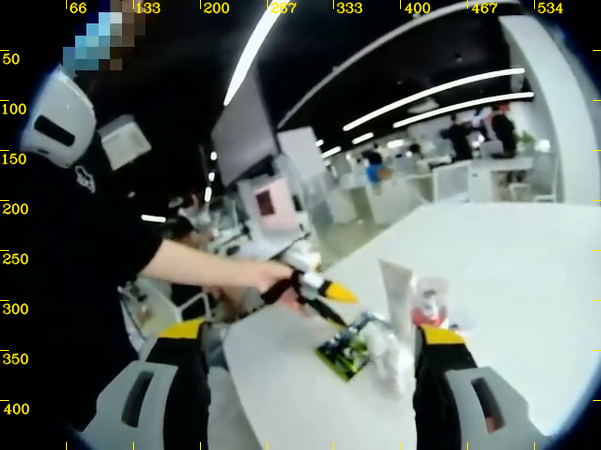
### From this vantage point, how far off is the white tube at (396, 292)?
23.0 cm

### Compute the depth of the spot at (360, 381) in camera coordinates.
25.5 cm

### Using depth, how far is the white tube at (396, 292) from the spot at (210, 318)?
166.0 cm

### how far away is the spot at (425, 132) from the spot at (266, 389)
549.3 cm

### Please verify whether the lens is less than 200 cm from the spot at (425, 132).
no

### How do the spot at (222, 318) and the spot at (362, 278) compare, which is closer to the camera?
the spot at (362, 278)

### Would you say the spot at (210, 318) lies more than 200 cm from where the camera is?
no

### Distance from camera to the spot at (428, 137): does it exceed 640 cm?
no

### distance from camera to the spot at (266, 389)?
28.6 cm

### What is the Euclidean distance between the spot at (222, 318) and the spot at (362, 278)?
156.8 cm

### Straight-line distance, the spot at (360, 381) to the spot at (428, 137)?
537.0 cm

